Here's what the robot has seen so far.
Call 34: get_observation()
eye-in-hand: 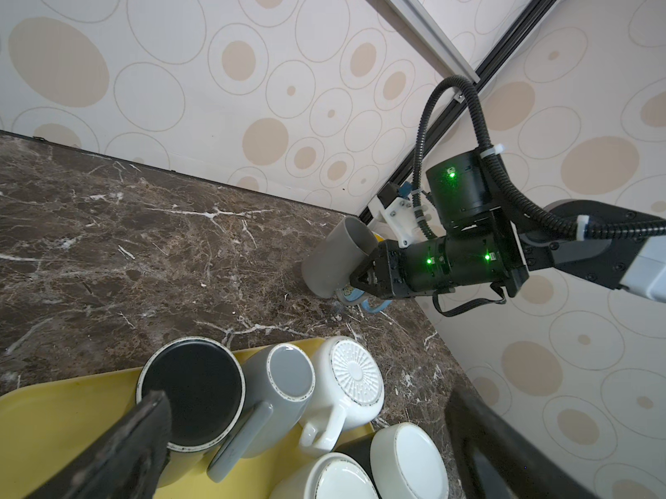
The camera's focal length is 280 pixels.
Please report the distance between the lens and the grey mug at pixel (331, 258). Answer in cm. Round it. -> 43 centimetres
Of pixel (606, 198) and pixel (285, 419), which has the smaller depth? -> Pixel (285, 419)
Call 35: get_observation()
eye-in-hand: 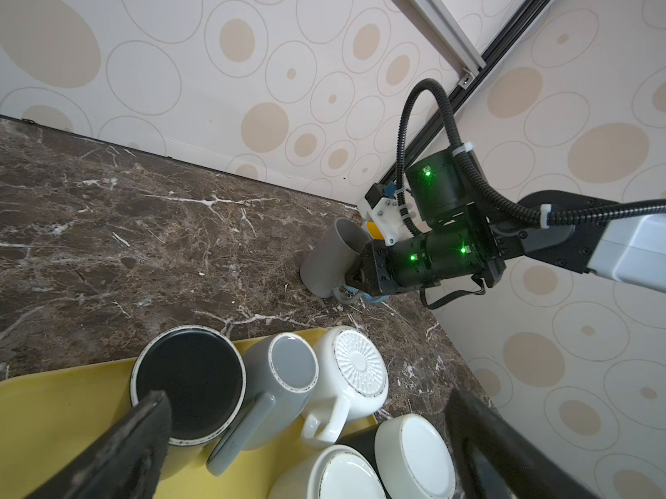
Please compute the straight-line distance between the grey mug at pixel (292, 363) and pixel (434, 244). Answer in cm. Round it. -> 19 centimetres
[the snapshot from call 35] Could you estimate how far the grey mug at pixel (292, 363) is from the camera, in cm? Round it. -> 25 centimetres
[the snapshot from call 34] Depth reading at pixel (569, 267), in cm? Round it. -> 25 centimetres
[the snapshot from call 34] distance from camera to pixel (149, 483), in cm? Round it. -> 8 centimetres
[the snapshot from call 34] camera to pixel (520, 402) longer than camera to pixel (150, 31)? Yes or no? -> Yes
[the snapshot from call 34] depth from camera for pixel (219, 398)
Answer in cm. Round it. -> 21 centimetres
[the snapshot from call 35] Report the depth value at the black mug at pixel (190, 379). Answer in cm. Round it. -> 19 centimetres
